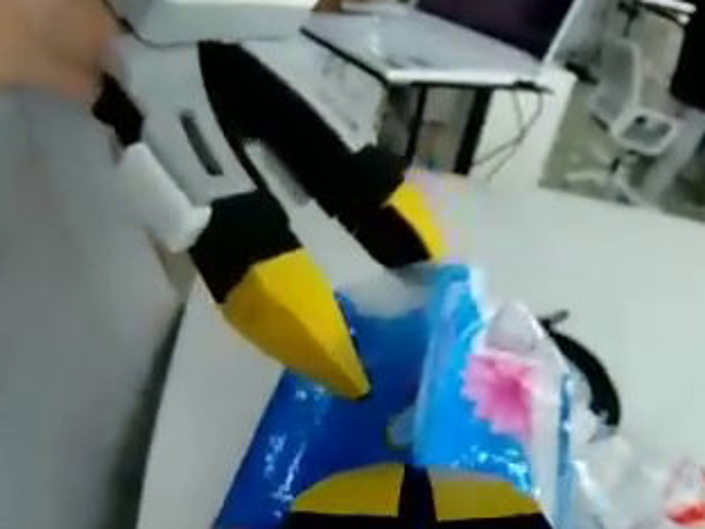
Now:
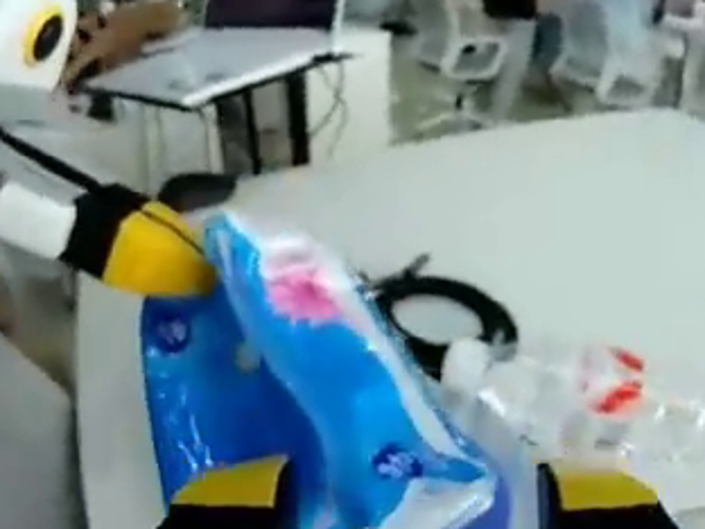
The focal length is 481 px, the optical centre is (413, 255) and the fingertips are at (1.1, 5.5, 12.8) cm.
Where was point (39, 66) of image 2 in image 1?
out of view
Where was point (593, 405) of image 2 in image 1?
[669, 514]
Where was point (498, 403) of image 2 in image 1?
[586, 477]
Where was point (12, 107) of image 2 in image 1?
[231, 25]
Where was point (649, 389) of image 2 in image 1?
out of view
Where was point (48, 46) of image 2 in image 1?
out of view
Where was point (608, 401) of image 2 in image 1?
[683, 515]
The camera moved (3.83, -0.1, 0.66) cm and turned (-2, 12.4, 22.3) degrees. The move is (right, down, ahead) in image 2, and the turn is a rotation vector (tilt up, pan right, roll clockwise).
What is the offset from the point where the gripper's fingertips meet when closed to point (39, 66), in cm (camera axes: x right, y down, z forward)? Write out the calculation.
Same point in image 1: out of view, so can't triangulate
Estimated depth ≈ 14.6 cm
Right of the camera ≈ -15.9 cm
Down from the camera ≈ -8.0 cm
Offset = (right, down, depth) - fingertips = (-15.9, -8.0, 14.6) - (1.1, 5.5, 12.8) = (-17.0, -13.5, 1.8) cm
Would the fingertips close on that exact spot? no
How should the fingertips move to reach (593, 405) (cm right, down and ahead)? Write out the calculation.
Same point in image 1: (669, 514)
Lens distortion: too large to triangulate
Estimated depth ≈ 22.8 cm
Right of the camera ≈ 9.3 cm
Down from the camera ≈ 7.8 cm
Offset = (right, down, depth) - fingertips = (9.3, 7.8, 22.8) - (1.1, 5.5, 12.8) = (8.2, 2.3, 10.0) cm
Would the fingertips close on that exact spot? no
